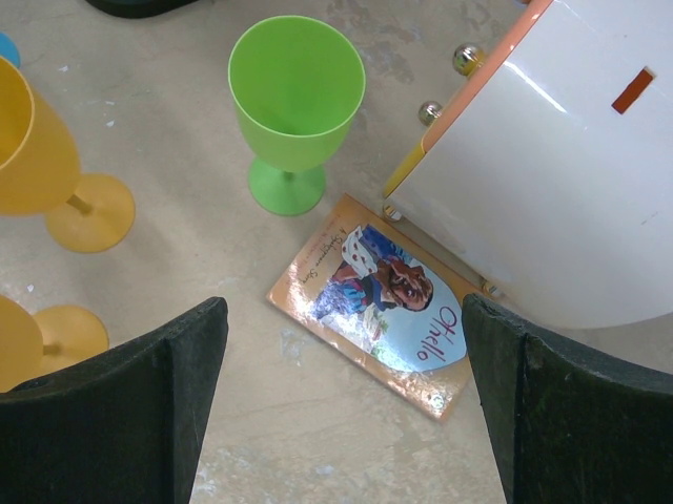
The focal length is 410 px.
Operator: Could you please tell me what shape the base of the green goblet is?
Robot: Round, like a disc
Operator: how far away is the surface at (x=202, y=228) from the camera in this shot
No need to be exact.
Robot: 385 mm
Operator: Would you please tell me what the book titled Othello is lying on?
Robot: The book is lying on a grey, concrete-like surface.
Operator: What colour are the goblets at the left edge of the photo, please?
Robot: The goblets at the left edge are yellow-orange.
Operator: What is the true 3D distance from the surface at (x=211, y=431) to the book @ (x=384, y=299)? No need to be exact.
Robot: 191 mm
